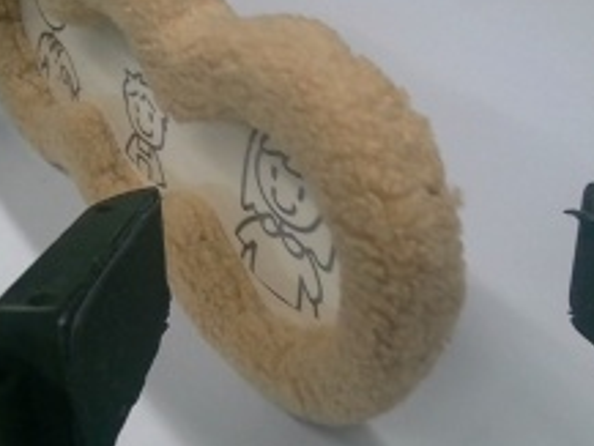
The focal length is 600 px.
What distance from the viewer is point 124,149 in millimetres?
246

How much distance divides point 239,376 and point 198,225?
0.209 feet

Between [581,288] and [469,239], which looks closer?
[581,288]

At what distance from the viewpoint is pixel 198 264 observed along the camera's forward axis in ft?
0.699

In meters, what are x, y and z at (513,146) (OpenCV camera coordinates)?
(0.115, -0.041, 0.309)

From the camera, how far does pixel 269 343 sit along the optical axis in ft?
0.667

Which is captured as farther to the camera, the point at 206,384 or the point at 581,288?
the point at 206,384

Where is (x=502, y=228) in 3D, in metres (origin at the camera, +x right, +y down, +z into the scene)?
(0.096, 0.002, 0.275)

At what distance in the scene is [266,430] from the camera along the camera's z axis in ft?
0.725

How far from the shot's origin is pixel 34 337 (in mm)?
66

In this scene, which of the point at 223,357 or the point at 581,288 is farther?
the point at 223,357

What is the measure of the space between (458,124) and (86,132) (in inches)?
7.52

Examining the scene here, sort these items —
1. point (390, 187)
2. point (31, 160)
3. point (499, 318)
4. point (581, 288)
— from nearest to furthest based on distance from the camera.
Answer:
point (581, 288)
point (390, 187)
point (499, 318)
point (31, 160)

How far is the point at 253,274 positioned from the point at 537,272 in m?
0.131

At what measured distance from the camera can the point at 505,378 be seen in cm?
23.1

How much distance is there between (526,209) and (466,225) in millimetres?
32

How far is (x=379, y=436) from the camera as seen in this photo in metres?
0.219

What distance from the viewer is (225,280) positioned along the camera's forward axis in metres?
0.211

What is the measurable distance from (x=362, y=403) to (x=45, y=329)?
0.125 m

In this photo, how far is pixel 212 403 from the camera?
228mm

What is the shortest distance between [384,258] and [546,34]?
306 millimetres

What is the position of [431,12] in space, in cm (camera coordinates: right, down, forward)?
(9.2, -14.4, 39.6)

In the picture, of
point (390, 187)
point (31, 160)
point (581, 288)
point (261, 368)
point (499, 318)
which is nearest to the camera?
point (581, 288)
